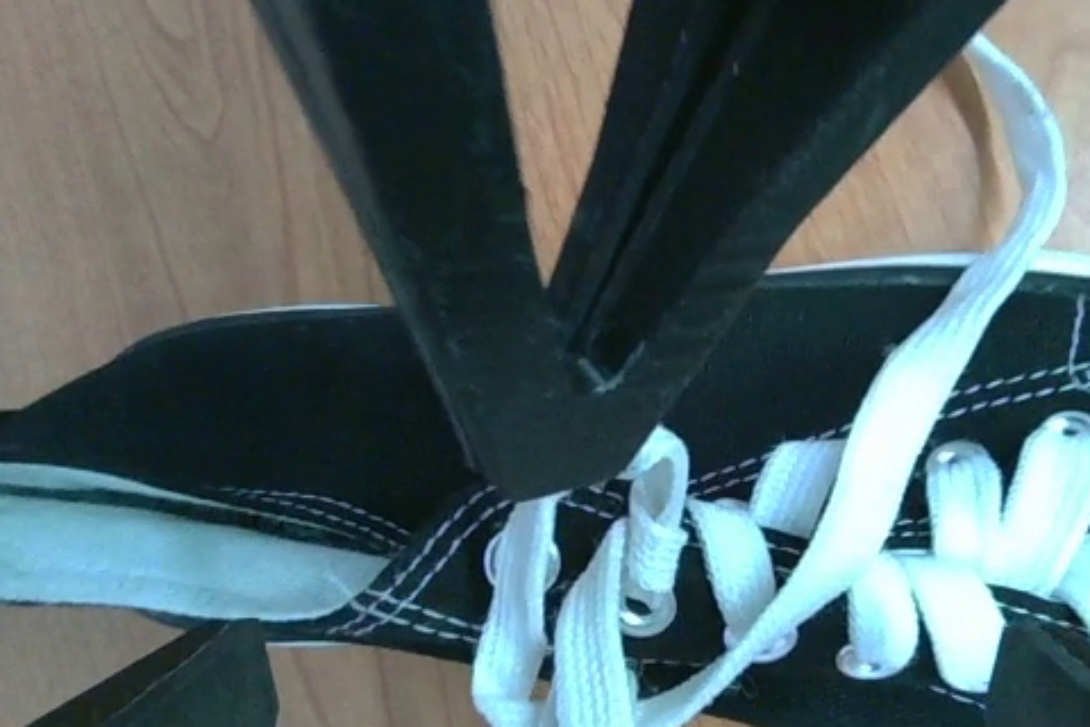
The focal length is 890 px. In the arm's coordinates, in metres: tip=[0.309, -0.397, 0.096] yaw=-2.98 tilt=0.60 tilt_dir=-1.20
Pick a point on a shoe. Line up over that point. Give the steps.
Shoe: at (893, 423)
Where the gripper would land: (634, 675)
Gap right in the image ≈ 0.031 m
Gap up in the image ≈ 0.028 m
Image right, in the arm's axes = (cos(yaw), sin(yaw)) = (cos(-2.98), sin(-2.98)) = (-0.987, -0.161)
Image up, in the arm's axes = (-sin(yaw), cos(yaw)) = (0.161, -0.987)
Move = gap right × image right + gap up × image up = 0.031 × (-0.987, -0.161) + 0.028 × (0.161, -0.987) = (-0.026, -0.033) m
Goal = tip + move = (0.309, -0.397) + (-0.026, -0.033) = (0.283, -0.430) m
Length of the move = √((-0.026)² + (-0.033)²) = 0.042 m
Lined up to begin with (within 0.02 m)? 0.042 ≥ 0.02, so no
